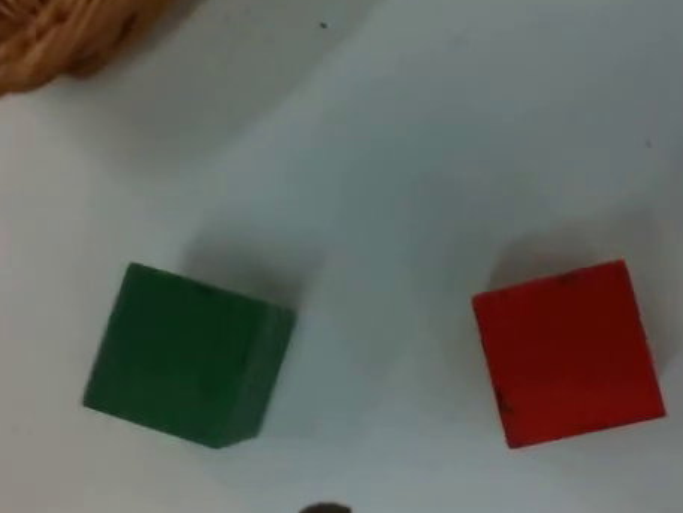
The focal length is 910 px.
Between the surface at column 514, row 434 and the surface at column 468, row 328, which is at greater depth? surface at column 468, row 328
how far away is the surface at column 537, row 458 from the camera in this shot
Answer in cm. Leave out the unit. 31.7
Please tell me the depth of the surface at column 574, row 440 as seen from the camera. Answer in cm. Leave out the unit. 31.5
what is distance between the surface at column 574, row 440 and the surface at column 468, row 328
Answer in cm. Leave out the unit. 5.5
